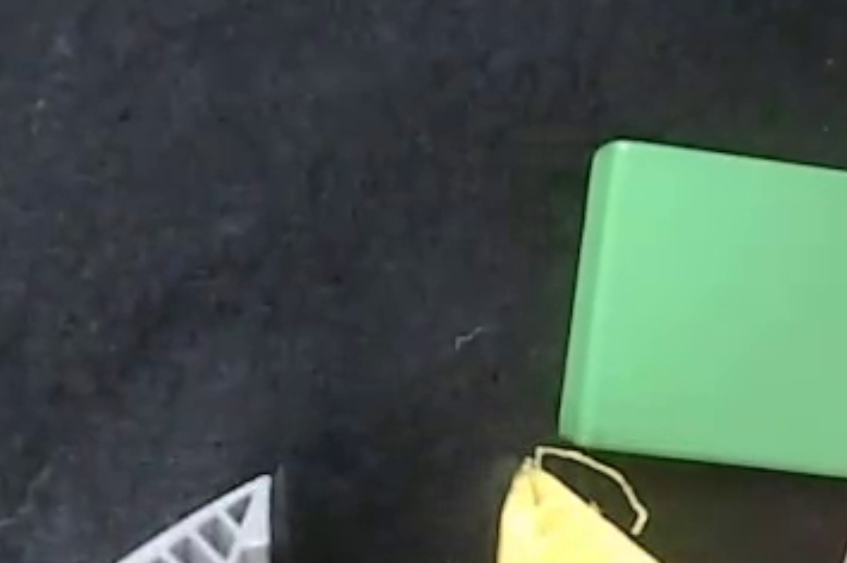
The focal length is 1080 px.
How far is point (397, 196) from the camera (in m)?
0.128
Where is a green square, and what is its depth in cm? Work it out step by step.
Pixel: (738, 275)
Edges: (711, 461), (752, 159)
Apparent size = √((752 − 711)² + (461 − 159)²) = 305 px
Real size ≈ 3.4 cm
Depth = focal length × real size / apparent size = 1080 × 3.4 / 305 = 12.0 cm
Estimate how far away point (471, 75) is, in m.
0.128
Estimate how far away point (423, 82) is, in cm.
12.7
